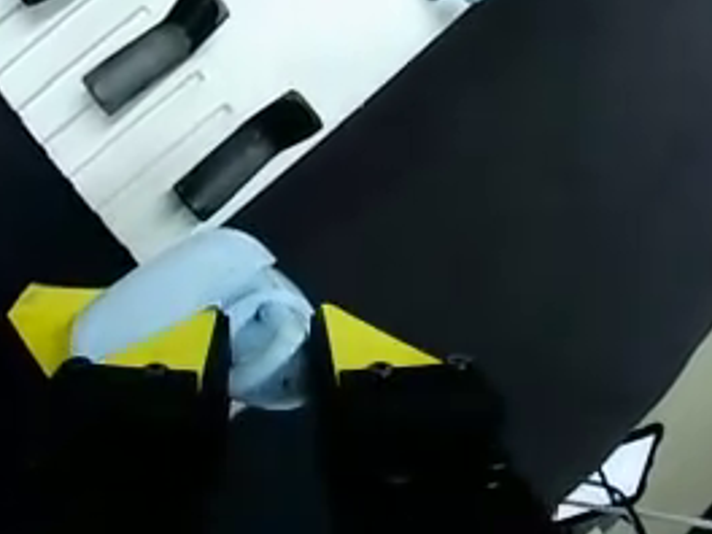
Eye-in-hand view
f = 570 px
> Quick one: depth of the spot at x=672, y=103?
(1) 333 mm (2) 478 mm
1
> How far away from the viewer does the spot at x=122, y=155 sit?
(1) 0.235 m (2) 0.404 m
1
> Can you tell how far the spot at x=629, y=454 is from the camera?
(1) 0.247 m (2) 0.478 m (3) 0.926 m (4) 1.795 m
3
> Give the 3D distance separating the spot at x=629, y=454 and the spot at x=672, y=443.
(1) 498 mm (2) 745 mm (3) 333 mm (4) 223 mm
3
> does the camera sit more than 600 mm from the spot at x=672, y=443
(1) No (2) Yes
2
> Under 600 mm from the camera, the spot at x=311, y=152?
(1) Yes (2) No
1
